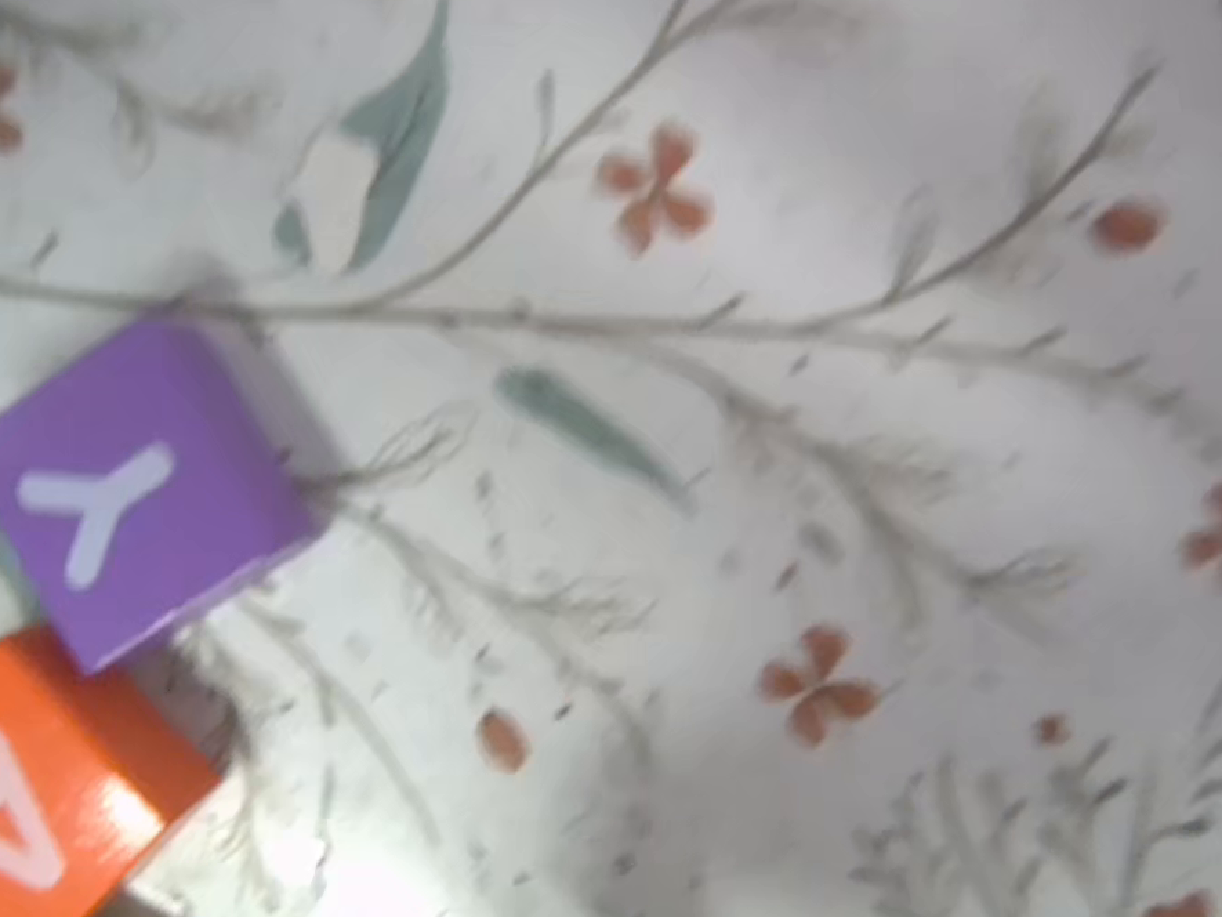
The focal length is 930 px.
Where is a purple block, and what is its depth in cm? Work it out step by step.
Position in the image: (129, 474)
Endpoints: (17, 560), (252, 417)
Apparent span = sqrt((252 - 17)^2 + (560 - 417)^2) = 275 px
True span: about 3.2 cm
Depth = focal length * true span / apparent span = 930 * 3.2 / 275 = 10.8 cm
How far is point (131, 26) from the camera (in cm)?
11.9
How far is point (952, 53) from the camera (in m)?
0.11
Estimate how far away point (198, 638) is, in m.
0.13
